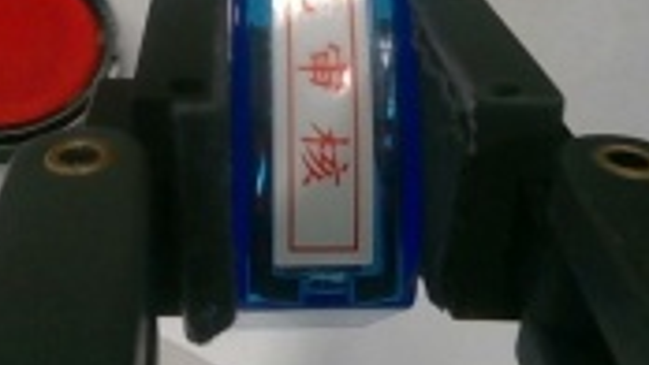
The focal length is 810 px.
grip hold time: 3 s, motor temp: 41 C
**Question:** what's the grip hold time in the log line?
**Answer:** 3 s

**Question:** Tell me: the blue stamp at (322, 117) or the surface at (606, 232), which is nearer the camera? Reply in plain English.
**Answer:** In the comparison between the blue stamp at (322, 117) and the surface at (606, 232), the closer to the camera is the surface at (606, 232).

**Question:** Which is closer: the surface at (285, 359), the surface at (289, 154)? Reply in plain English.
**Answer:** Between the surface at (285, 359) and the surface at (289, 154), the one that comes first in depth is the surface at (289, 154).

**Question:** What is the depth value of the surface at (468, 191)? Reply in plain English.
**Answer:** In this image, the depth of the surface at (468, 191) is roughly 9.0 centimeters.

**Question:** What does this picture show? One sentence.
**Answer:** A close-up of a dark gripper around a blue plastic stamp that has red Chinese characters on its white label.

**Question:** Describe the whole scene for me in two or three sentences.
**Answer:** Two dark gripper fingers are on either side of a blue translucent plastic stamp with a white label, red border and red Chinese characters. Part of a round red pad with a dark rim shows at the top left. The surface behind is plain and pale.

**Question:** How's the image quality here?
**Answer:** It's soft and low-resolution, with the gripper fingers quite dark.

